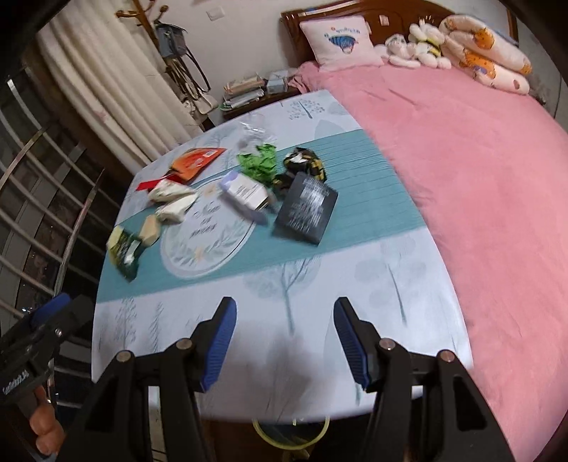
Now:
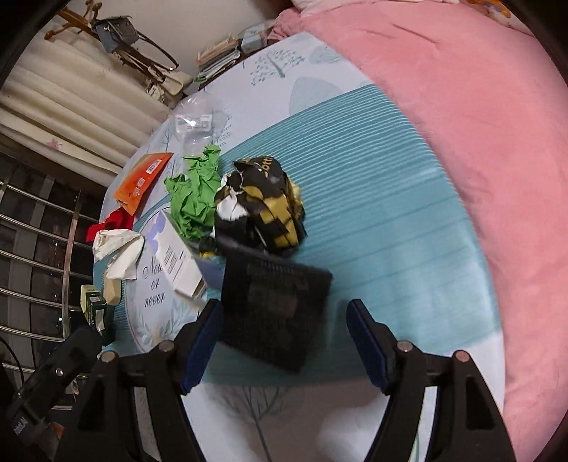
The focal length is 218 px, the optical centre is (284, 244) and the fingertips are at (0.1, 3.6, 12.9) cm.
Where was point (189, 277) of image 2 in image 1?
[258, 196]
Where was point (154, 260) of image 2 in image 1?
[208, 205]
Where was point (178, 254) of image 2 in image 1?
[250, 187]
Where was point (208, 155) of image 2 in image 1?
[269, 147]
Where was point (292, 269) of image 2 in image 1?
[322, 185]
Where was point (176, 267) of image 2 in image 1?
[248, 193]
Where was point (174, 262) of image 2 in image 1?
[247, 191]
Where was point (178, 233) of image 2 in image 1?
[250, 178]
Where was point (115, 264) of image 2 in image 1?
[170, 206]
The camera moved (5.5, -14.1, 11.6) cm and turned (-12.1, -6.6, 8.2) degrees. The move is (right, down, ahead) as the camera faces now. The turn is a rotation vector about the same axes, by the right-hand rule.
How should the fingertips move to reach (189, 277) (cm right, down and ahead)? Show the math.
Same point in image 1: (258, 196)
Lens distortion: small
Corrected for the turn = (258, 196) rotated by (12.1, 6.6, -8.2) degrees = (272, 148)
Shift in y = 148 − 277 = -129 px
Pixels from centre = 148 − 244 = -96 px
Depth = (focal length × move down − pixels from centre × move ahead) ÷ shift = (218 × (-14.1) − (-96) × 11.6) ÷ (-129) = (-3073.8 − (-1113.6)) ÷ (-129) = -1960.2 ÷ (-129) = 15.2 cm
Right of the camera ≈ -7.2 cm
Down from the camera ≈ 2.5 cm
From the fingertips = (right, down, depth) − fingertips = (-7.2, 2.5, 15.2) − (0.1, 3.6, 12.9) = (-7.3, -1.1, 2.3) cm
Would closing now pinch that exact spot? no
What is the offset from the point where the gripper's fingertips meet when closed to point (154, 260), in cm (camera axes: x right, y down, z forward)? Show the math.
Same point in image 1: (208, 205)
Lens distortion: large, but it mostly cancels out here
Corrected for the turn = (208, 205) rotated by (12.1, 6.6, -8.2) degrees = (224, 167)
Shift in y = 167 − 260 = -93 px
Pixels from centre = 167 − 244 = -77 px
Depth = (focal length × move down − pixels from centre × move ahead) ÷ shift = (218 × (-14.1) − (-77) × 11.6) ÷ (-93) = (-3073.8 − (-893.2)) ÷ (-93) = -2180.6 ÷ (-93) = 23.4 cm
Right of the camera ≈ -16.1 cm
Down from the camera ≈ 2.0 cm
From the fingertips = (right, down, depth) − fingertips = (-16.1, 2.0, 23.4) − (0.1, 3.6, 12.9) = (-16.2, -1.6, 10.5) cm
Would closing now pinch that exact spot? no
